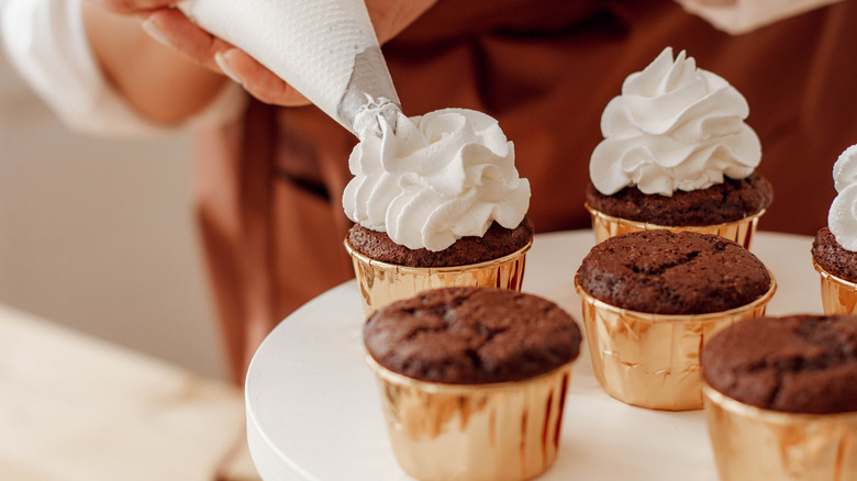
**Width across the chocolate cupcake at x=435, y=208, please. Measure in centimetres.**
8cm

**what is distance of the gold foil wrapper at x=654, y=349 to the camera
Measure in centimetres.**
46cm

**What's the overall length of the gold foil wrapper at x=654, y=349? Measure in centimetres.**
6cm

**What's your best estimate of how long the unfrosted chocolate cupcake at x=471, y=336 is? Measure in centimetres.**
7cm

